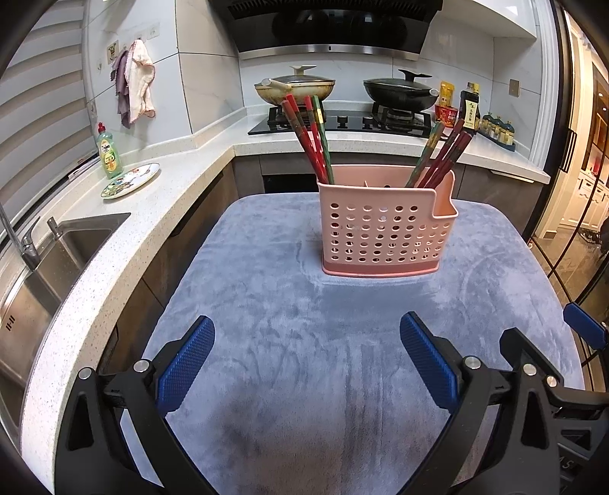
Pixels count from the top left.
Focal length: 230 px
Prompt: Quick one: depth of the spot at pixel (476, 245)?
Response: 35.8 cm.

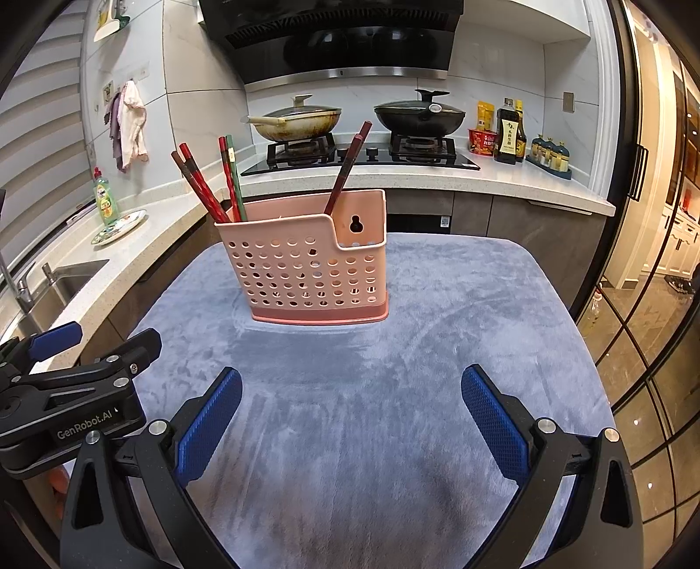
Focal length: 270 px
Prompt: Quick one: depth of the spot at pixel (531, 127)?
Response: 92.1 cm.

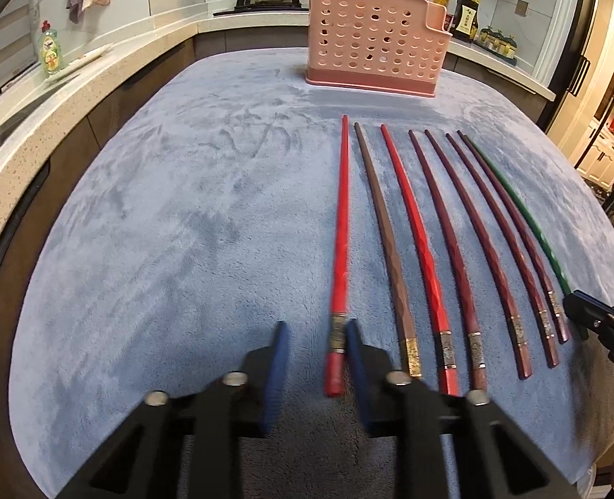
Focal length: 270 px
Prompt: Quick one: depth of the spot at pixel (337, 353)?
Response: 11.7 cm.

